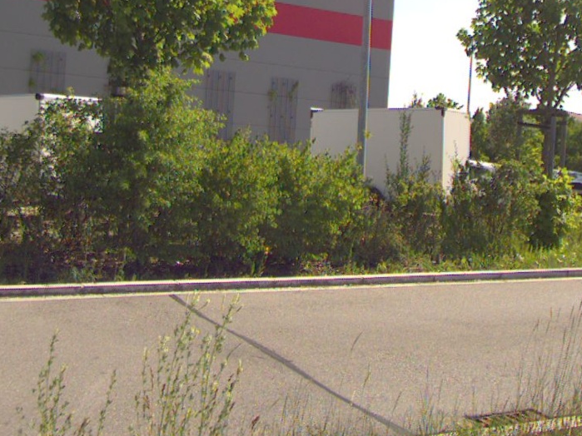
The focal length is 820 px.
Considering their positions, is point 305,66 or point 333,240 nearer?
point 333,240

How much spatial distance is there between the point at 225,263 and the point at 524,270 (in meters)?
3.50

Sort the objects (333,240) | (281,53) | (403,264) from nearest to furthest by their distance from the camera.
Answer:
(403,264) → (333,240) → (281,53)

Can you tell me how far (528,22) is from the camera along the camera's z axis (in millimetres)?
13658

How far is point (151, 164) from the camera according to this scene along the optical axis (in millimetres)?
8703

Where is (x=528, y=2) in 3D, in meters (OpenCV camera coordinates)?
(3.70, -3.27, 13.12)

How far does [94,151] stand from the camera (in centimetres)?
839

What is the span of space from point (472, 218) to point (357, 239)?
1.75 metres

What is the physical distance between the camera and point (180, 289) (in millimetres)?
7755

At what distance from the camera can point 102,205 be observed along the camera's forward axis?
28.6ft

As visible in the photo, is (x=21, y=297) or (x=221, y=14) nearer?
(x=21, y=297)

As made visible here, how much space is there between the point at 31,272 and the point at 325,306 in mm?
2815

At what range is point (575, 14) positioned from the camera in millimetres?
12714

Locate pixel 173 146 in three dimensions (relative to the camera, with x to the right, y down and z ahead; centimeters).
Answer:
(-124, -72, 843)

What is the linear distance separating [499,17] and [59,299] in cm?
908

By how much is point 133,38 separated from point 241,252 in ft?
9.14

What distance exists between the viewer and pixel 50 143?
10238mm

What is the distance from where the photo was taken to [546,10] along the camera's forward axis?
13.0 meters

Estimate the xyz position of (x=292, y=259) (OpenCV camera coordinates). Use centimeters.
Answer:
(0, 46, 989)

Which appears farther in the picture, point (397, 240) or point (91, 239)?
point (397, 240)

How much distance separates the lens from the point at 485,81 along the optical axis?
547 inches

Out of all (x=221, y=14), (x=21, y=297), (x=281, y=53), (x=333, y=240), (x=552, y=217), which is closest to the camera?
(x=21, y=297)

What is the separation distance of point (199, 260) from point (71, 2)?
325 cm
